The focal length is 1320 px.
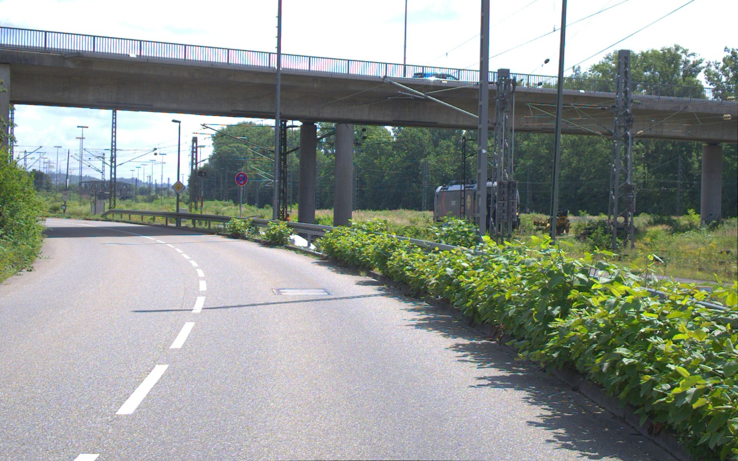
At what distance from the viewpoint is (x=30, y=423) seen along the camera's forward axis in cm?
918

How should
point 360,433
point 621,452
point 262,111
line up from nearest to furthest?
point 621,452 < point 360,433 < point 262,111

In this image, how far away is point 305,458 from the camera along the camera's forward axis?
312 inches

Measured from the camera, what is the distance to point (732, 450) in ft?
20.8

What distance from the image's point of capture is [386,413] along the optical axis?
9679 mm

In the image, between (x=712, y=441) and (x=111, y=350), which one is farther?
(x=111, y=350)

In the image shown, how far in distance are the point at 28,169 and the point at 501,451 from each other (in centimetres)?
2684

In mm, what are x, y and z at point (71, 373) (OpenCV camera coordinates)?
(-2638, 1316, 11774)

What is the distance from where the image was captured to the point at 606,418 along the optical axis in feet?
30.7

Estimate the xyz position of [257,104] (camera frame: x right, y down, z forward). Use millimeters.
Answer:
(-5569, -6164, 67412)

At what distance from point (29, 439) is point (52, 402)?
1.66m

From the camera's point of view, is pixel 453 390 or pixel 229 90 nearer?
pixel 453 390

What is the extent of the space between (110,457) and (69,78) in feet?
181

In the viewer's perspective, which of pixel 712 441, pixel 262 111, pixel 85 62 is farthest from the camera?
pixel 262 111

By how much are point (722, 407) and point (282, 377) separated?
5621 mm

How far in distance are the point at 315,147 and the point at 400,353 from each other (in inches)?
2572

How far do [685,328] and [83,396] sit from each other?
4.79m

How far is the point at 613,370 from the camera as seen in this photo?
860 centimetres

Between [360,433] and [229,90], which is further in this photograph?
[229,90]

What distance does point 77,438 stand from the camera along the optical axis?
8.58 meters

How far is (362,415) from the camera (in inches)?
372

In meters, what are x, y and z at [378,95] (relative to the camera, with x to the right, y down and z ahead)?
(0.66, -7.03, 71.39)

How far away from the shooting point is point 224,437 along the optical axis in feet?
28.1
